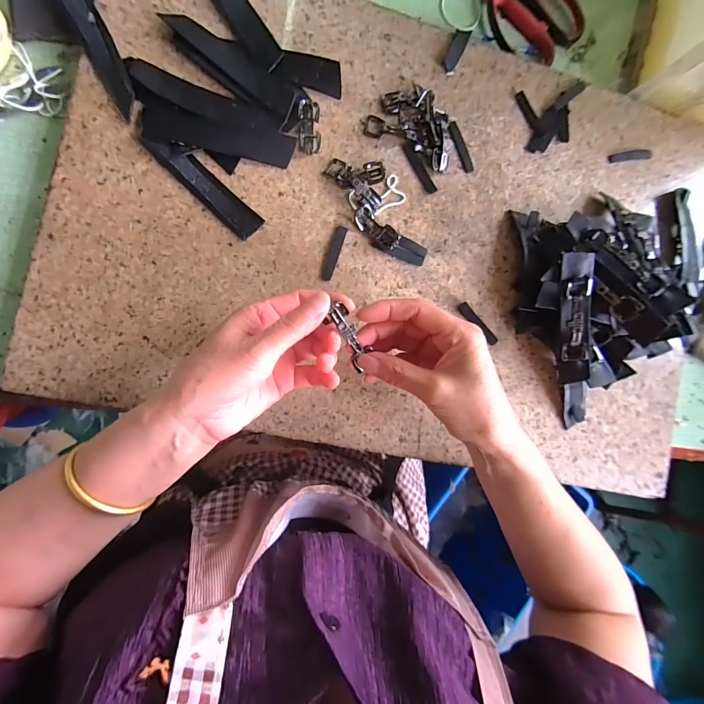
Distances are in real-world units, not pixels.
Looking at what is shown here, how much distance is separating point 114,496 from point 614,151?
516 mm

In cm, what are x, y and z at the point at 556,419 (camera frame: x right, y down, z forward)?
(19.5, 6.4, 34.1)

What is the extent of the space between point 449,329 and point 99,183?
291 millimetres

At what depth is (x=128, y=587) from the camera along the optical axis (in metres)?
0.229

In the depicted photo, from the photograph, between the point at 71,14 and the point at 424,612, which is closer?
the point at 424,612

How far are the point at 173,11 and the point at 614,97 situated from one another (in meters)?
0.415

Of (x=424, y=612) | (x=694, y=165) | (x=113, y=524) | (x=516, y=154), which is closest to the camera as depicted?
(x=424, y=612)

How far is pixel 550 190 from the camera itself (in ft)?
1.130

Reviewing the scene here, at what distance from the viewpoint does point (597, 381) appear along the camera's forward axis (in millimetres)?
323

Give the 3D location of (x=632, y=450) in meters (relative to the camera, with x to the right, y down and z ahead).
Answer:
(0.278, 0.097, 0.356)

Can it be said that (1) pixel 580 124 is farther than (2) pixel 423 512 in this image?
No

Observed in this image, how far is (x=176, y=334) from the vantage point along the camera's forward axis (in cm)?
28.8

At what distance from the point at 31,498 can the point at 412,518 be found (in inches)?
15.44

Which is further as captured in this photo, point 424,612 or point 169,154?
point 169,154

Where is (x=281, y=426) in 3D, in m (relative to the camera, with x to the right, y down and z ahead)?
(-0.059, 0.062, 0.300)

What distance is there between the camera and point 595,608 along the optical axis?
10.99 inches

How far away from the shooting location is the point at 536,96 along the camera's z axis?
0.344 meters

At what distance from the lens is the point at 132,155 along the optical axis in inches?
11.27

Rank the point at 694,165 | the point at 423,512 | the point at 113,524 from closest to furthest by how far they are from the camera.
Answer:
the point at 113,524, the point at 694,165, the point at 423,512

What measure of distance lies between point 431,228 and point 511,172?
9.9 centimetres

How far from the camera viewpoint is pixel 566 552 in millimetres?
272

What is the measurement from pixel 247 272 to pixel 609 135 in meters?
0.380

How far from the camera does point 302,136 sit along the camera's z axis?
30.2cm
